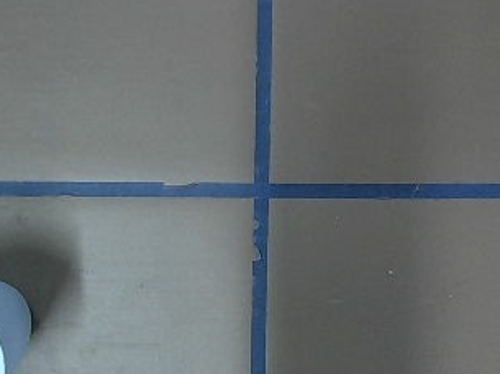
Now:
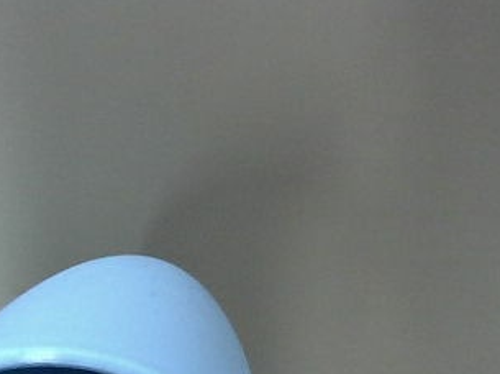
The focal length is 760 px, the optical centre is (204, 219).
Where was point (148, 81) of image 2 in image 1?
out of view
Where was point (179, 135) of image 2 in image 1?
[403, 2]
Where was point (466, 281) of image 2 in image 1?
out of view
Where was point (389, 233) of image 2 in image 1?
out of view
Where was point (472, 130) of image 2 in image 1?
out of view
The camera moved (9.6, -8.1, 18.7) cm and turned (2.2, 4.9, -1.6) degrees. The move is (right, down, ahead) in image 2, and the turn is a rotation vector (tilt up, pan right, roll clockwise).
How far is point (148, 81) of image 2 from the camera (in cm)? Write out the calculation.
Same point in image 1: out of view, so can't triangulate
Estimated depth ≈ 29.9 cm
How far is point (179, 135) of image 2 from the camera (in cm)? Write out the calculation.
Same point in image 1: (403, 2)
Lens distortion: small
Without the rotation = (403, 2) rotated by (-2.2, -4.9, 1.6) degrees = (339, 42)
Shift in x = 339 − 179 = 160 px
Pixels from centre = 339 − 204 = 135 px
Depth = (focal length × move right − pixels from centre × move ahead) ÷ shift = (760 × 9.6 − 135 × 18.7) ÷ 160 = (7296 − 2524.5) ÷ 160 = 4771.5 ÷ 160 = 29.8 cm
